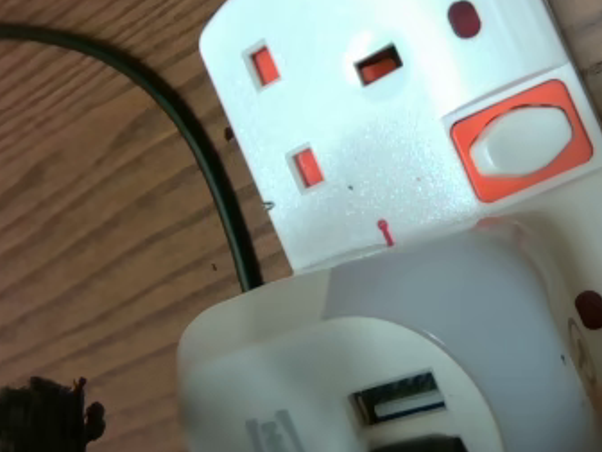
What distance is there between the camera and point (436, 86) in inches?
3.96

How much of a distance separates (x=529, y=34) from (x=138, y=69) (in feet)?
0.359

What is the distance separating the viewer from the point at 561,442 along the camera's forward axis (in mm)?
72

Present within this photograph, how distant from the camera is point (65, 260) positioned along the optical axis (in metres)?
0.194

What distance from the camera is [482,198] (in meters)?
0.100

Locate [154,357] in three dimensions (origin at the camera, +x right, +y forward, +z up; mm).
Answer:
(-43, 184, -40)

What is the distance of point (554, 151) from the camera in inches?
3.79

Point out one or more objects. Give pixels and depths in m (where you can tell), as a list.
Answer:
- black cable (215,176)
- white USB adapter (393,373): 0.078 m
- socket (375,113): 0.107 m
- red-rimmed switch (520,144): 0.097 m

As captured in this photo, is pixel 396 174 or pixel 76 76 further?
pixel 76 76

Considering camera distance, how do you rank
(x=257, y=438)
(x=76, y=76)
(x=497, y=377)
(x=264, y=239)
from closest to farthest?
1. (x=497, y=377)
2. (x=257, y=438)
3. (x=264, y=239)
4. (x=76, y=76)

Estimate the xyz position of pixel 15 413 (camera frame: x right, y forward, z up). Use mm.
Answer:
(-38, 84, -25)

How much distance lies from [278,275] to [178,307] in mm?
37

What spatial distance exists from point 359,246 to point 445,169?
23mm

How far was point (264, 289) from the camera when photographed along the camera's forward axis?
0.097 meters

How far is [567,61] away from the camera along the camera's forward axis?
3.79 inches

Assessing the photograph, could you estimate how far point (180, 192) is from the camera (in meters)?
0.167
